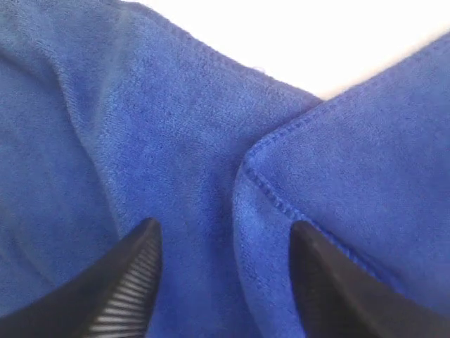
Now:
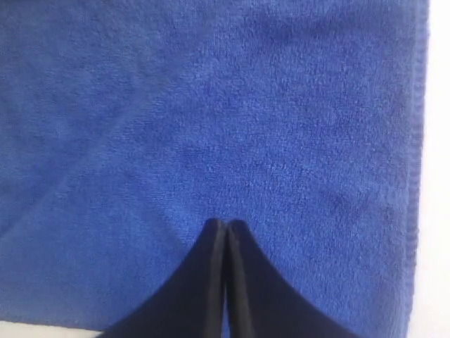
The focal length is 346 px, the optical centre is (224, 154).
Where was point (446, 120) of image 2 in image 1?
out of view
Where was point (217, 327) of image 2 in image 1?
on the gripper
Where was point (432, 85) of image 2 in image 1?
out of view
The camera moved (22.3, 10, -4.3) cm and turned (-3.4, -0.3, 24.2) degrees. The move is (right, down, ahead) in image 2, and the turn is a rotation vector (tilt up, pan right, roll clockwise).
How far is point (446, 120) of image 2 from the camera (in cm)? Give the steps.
Match in image 1: out of view, so can't triangulate
Depth by eye: about 16.9 cm
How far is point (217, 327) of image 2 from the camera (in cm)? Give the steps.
Match in image 1: it moves with the camera, so can't triangulate
Depth by eye: about 6.0 cm
